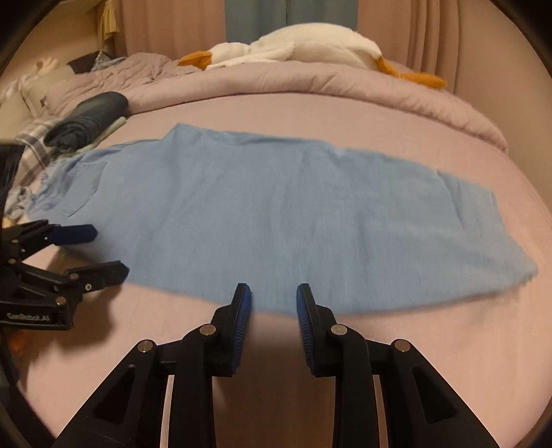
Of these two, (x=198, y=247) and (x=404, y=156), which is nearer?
(x=198, y=247)

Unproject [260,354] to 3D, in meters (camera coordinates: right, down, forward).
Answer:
(-0.008, 0.065, 0.105)

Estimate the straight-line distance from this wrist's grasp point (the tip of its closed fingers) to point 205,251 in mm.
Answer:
62

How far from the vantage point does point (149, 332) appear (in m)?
0.11

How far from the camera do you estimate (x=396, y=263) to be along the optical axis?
0.14m

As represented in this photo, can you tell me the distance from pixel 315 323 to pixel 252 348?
4.6 centimetres

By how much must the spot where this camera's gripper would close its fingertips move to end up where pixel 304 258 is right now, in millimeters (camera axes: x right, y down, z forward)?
(18, -22, 14)

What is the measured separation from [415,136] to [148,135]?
1.621 feet

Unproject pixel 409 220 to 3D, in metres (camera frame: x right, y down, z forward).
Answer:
(0.116, -0.014, 0.159)

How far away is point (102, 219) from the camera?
6.92 inches

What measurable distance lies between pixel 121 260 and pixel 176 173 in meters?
0.11

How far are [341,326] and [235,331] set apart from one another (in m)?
0.04

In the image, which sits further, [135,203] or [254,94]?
[254,94]

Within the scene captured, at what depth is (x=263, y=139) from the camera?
0.24 meters

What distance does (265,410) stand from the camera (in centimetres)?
8.3

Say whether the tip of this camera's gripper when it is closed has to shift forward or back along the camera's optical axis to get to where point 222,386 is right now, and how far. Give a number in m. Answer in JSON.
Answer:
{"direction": "back", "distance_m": 0.037}

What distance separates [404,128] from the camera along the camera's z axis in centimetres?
30.4

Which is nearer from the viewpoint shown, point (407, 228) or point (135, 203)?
point (407, 228)

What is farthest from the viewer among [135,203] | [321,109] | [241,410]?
[321,109]

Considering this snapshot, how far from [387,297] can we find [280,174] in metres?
0.14

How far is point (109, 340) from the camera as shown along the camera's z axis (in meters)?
0.10

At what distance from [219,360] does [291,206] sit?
13.3 cm

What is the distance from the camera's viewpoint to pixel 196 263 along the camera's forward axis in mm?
143

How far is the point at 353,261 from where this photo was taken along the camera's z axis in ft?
0.46

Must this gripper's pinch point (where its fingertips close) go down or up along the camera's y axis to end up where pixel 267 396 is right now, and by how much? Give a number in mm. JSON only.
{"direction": "down", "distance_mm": 47}

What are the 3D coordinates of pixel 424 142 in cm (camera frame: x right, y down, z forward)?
(25.2, -16.1, 27.1)

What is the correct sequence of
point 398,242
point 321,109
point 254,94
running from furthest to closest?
1. point 254,94
2. point 321,109
3. point 398,242
